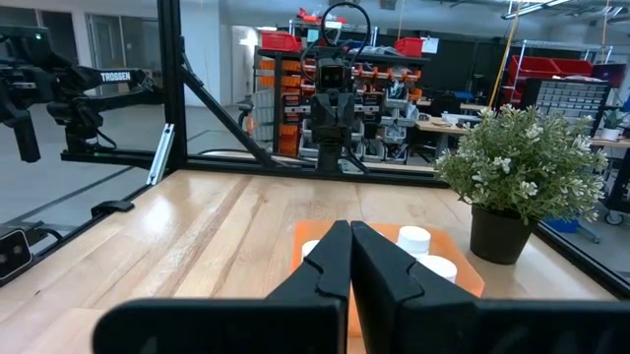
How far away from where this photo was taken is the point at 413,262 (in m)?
0.07

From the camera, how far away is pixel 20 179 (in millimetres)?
2568

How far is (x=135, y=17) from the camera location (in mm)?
4004

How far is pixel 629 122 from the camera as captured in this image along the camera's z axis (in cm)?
256.8

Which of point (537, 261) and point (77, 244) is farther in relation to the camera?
point (537, 261)

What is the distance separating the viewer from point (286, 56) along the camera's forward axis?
2671 mm

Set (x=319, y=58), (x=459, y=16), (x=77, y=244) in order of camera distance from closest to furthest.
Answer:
(x=77, y=244), (x=319, y=58), (x=459, y=16)

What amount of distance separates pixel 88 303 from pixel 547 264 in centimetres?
59.5

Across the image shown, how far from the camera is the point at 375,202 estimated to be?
2.140 feet

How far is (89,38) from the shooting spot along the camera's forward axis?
4023 mm

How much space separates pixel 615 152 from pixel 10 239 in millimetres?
3831

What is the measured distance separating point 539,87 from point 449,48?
7.144 feet

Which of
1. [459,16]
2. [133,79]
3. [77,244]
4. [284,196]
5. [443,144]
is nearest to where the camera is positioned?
[77,244]

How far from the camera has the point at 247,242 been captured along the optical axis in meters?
0.46

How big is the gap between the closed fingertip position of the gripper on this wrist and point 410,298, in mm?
52

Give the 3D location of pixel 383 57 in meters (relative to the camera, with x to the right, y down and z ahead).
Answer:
(0.492, -0.888, 2.320)

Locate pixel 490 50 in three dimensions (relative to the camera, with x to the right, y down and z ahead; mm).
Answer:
(2308, -1694, 4161)

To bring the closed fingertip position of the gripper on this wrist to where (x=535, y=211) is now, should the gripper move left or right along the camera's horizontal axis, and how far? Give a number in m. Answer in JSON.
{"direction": "right", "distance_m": 0.257}

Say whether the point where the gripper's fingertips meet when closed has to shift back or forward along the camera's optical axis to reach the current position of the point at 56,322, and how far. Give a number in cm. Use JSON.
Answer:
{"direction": "forward", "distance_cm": 19.1}

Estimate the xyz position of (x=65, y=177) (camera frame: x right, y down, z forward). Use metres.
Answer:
(-2.127, -0.008, 2.660)

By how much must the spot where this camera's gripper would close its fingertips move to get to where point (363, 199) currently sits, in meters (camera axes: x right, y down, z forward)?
(0.088, 0.024, 0.550)

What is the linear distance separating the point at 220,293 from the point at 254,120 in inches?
106.68

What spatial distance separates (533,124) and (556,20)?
5134 millimetres

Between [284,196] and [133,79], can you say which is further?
[133,79]

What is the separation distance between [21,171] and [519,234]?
3.66m

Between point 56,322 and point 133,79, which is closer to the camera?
point 56,322

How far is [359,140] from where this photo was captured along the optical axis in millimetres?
2430
